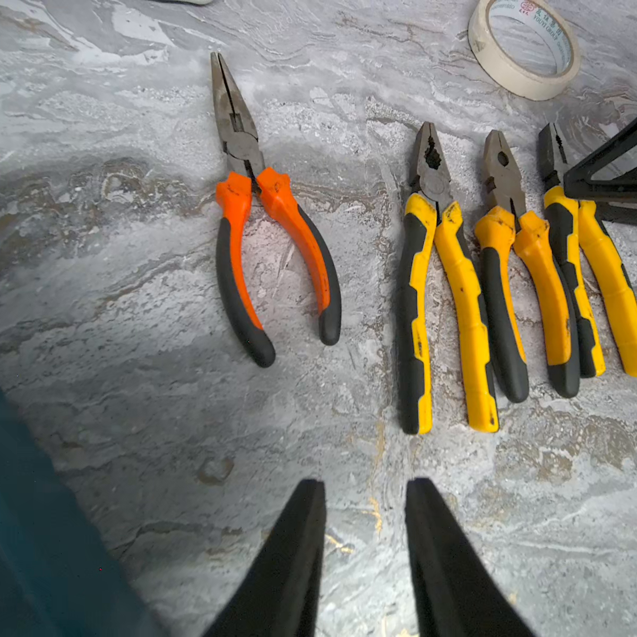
What's the fingertip-to-target distance if the target is the pliers @ <251, 178>, in cm? 15.6 centimeters
Camera distance of the tape roll, in cm? 27.4 centimeters
Is the tape roll on the gripper's right or left side? Right
